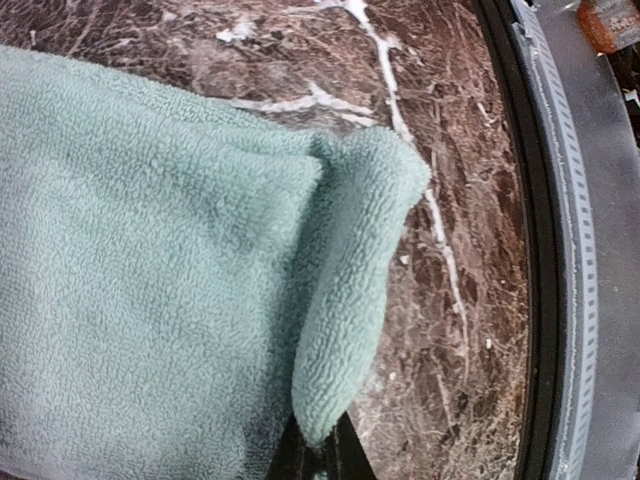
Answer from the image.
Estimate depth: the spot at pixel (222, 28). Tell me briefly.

The spot at pixel (222, 28) is at a depth of 11.5 cm.

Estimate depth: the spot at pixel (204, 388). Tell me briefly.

The spot at pixel (204, 388) is at a depth of 8.6 cm.

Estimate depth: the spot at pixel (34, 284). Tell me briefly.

The spot at pixel (34, 284) is at a depth of 6.8 cm.

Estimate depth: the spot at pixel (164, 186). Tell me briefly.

The spot at pixel (164, 186) is at a depth of 8.4 cm.

